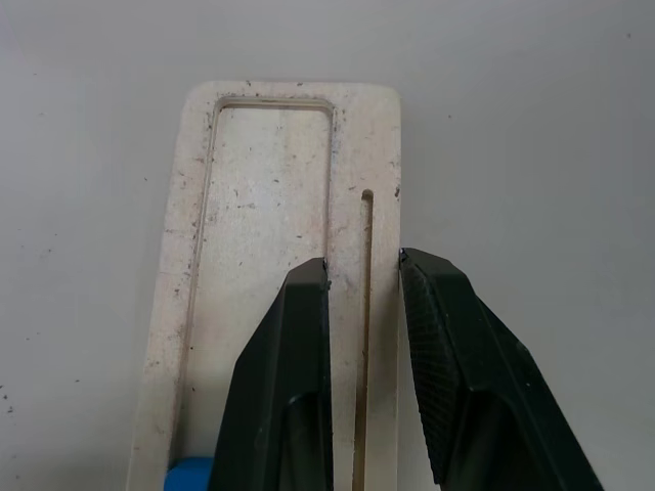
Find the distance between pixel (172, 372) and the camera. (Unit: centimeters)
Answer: 9.3 cm
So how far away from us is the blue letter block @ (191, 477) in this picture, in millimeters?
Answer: 85 mm
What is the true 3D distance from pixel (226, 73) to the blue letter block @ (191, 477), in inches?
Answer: 4.1 in
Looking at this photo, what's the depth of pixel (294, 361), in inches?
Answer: 2.5 in
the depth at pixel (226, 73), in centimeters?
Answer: 11.6 cm
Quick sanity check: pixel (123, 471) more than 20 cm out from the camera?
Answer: no
